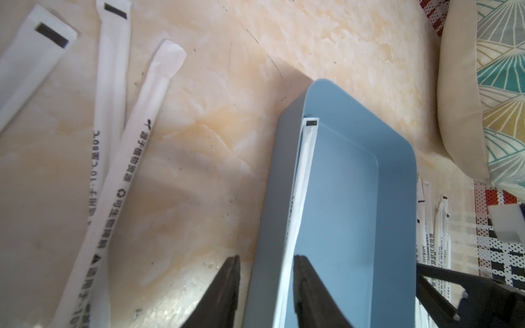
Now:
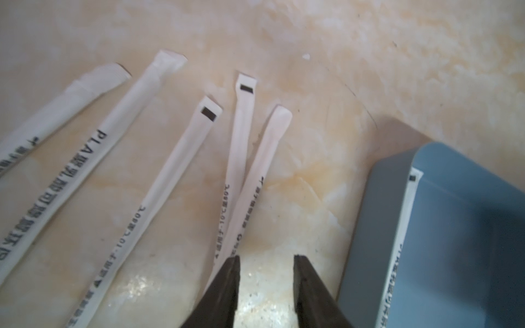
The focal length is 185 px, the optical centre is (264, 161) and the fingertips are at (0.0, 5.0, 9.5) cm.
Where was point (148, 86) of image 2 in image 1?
out of view
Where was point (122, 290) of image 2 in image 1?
out of view
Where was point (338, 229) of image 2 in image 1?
[252, 177]
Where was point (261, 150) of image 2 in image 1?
[146, 89]
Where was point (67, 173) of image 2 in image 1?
out of view
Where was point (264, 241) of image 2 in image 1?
[166, 199]
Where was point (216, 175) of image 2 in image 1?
[79, 122]
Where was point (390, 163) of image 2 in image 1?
[291, 107]
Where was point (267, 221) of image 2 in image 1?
[166, 176]
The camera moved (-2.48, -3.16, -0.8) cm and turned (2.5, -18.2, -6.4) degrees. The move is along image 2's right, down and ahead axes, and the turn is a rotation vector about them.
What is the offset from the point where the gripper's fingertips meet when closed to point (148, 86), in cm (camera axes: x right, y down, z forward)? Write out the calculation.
Same point in image 1: out of view, so can't triangulate
Depth ~ 11.6 cm
Right of the camera ~ -7.3 cm
Down from the camera ~ -4.5 cm
From the fingertips = (right, down, depth) - fingertips = (-7.3, -4.5, 11.6) - (0.0, 5.0, 9.5) = (-7.3, -9.5, 2.1) cm
Would closing now pinch that exact spot? no
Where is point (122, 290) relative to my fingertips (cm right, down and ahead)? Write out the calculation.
Same point in image 1: out of view, so can't triangulate
Depth ~ 10.8 cm
Right of the camera ~ -8.4 cm
Down from the camera ~ 7.1 cm
From the fingertips = (right, down, depth) - fingertips = (-8.4, 7.1, 10.8) - (0.0, 5.0, 9.5) = (-8.4, 2.1, 1.3) cm
Would closing now pinch that exact spot? no
